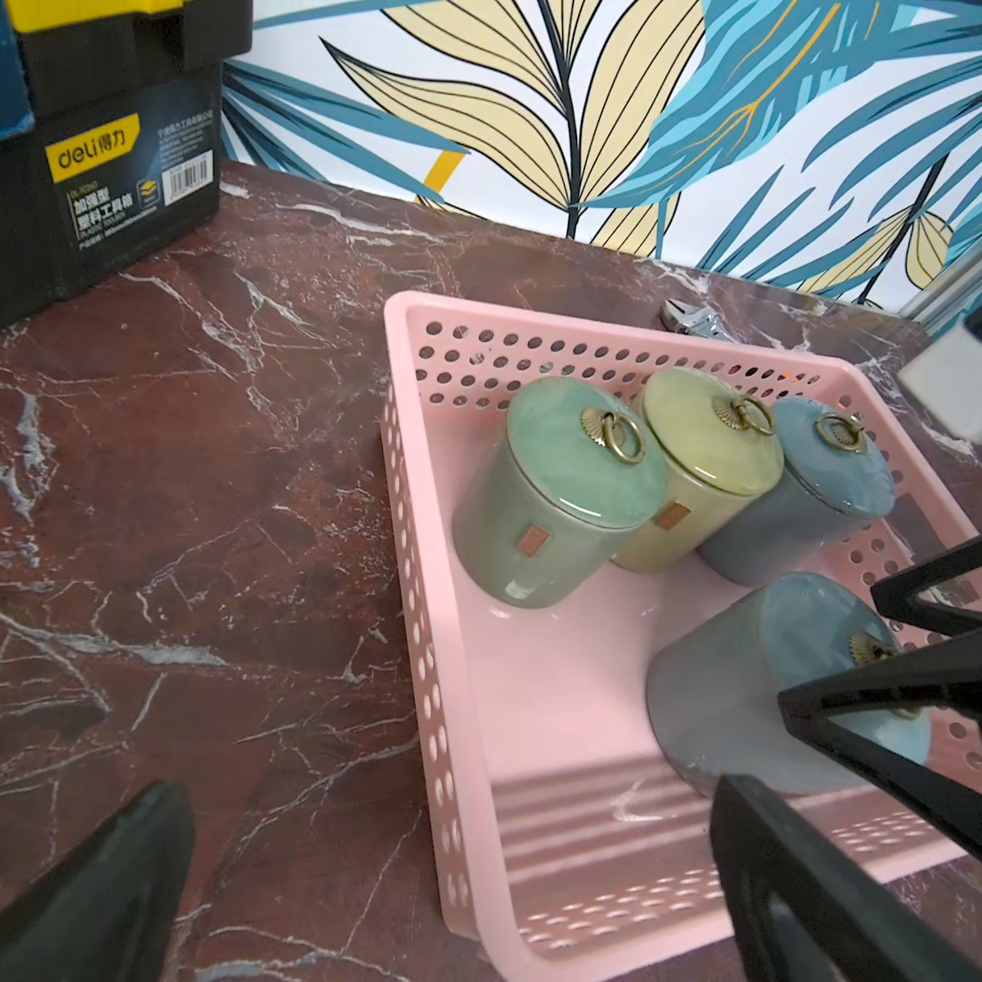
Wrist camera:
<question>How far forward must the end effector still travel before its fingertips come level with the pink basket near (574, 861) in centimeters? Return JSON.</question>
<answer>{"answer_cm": 8.0}</answer>
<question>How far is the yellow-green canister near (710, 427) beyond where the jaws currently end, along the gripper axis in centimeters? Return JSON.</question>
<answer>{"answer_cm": 19.3}</answer>
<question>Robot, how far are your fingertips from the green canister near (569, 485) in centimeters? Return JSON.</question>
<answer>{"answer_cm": 15.1}</answer>
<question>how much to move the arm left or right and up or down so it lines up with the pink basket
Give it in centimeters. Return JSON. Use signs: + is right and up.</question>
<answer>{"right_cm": 5.3, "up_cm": -15.1}</answer>
